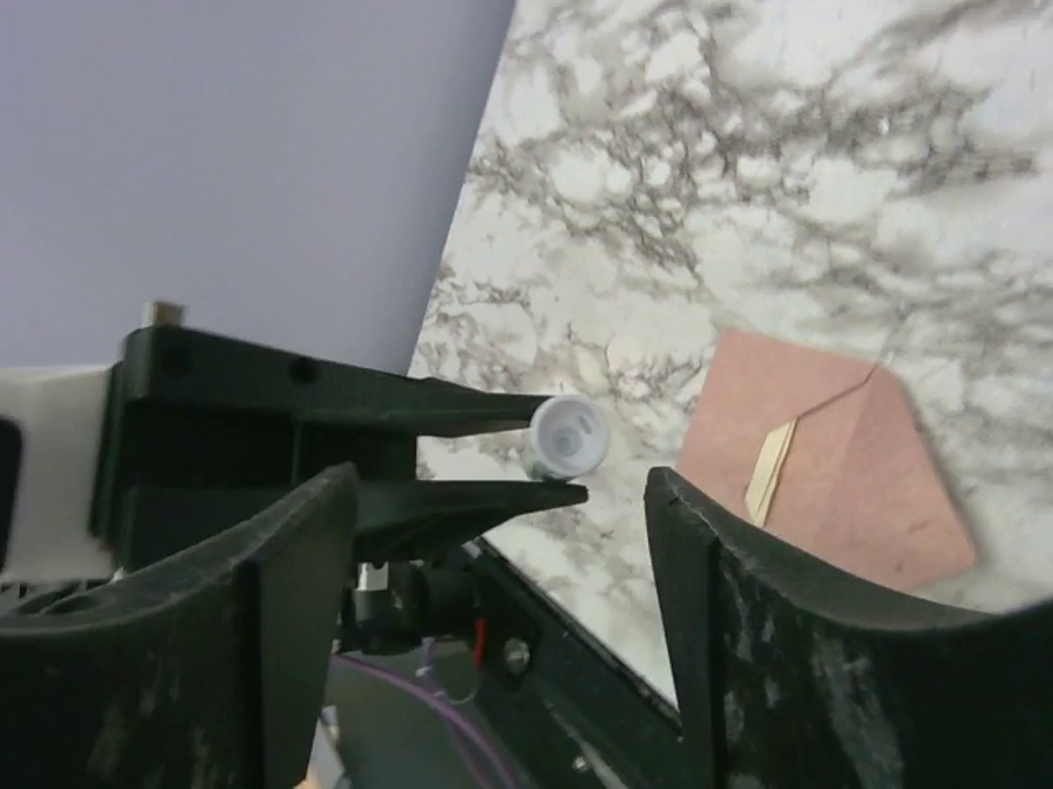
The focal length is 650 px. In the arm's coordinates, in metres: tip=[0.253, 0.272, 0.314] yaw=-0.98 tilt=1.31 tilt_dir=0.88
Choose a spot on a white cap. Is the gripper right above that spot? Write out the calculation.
White cap: pixel (568, 436)
Where the gripper would land: (559, 491)
Offset right in the picture ≈ 0.006 m
Offset up in the picture ≈ 0.013 m
Picture right, in the arm's axes = (cos(yaw), sin(yaw)) = (cos(-0.98), sin(-0.98)) = (0.557, -0.830)
Picture up, in the arm's axes = (-sin(yaw), cos(yaw)) = (0.830, 0.557)
Move = offset right × picture right + offset up × picture up = 0.006 × (0.557, -0.830) + 0.013 × (0.830, 0.557) = (0.014, 0.002) m
Goal = tip + move = (0.253, 0.272) + (0.014, 0.002) = (0.267, 0.274) m
Length of the move = √(0.014² + 0.002²) = 0.014 m
Lined up (within 0.02 m)? 0.014 < 0.02, so yes
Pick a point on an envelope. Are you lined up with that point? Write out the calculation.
Envelope: pixel (807, 442)
Where the gripper would land: (559, 491)
Offset right in the picture ≈ -0.057 m, ignoring height (the point only appears right of the landing spot because of the viewpoint)
Offset up in the picture ≈ 0.067 m
Picture right, in the arm's axes = (cos(yaw), sin(yaw)) = (cos(-0.98), sin(-0.98)) = (0.557, -0.830)
Picture up, in the arm's axes = (-sin(yaw), cos(yaw)) = (0.830, 0.557)
Move = offset right × picture right + offset up × picture up = -0.057 × (0.557, -0.830) + 0.067 × (0.830, 0.557) = (0.024, 0.085) m
Goal = tip + move = (0.253, 0.272) + (0.024, 0.085) = (0.277, 0.357) m
Length of the move = √(0.024² + 0.085²) = 0.088 m
Lined up (within 0.02 m)? 0.088 ≥ 0.02, so no
